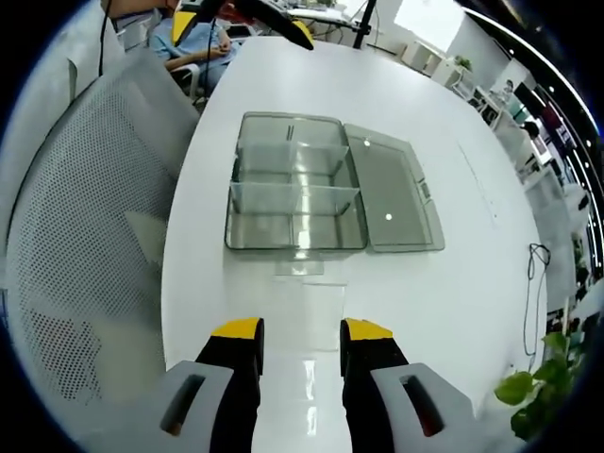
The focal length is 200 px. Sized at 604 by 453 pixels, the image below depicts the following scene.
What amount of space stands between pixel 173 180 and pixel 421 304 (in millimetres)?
349

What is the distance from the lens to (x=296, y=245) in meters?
0.20

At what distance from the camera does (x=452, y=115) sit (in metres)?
0.44

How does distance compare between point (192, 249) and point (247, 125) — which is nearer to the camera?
point (192, 249)

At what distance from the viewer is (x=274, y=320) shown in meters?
0.17

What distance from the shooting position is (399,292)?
19.9 cm

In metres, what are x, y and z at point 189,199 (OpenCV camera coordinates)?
(-0.126, -0.035, 0.195)

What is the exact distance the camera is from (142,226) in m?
0.17

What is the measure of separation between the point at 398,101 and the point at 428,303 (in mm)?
438

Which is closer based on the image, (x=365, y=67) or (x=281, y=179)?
(x=281, y=179)

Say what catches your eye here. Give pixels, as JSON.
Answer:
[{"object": "grey mesh chair", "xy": [86, 216]}]

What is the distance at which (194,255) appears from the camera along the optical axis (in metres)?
0.18

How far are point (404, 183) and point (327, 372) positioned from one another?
233mm

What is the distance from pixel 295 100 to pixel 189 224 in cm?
26.0

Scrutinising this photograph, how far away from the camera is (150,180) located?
18.5 cm

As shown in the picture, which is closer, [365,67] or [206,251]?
[206,251]

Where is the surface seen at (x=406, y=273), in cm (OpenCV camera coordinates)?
(12.1, 4.9, 20.8)

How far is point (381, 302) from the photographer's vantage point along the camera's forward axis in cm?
19.1
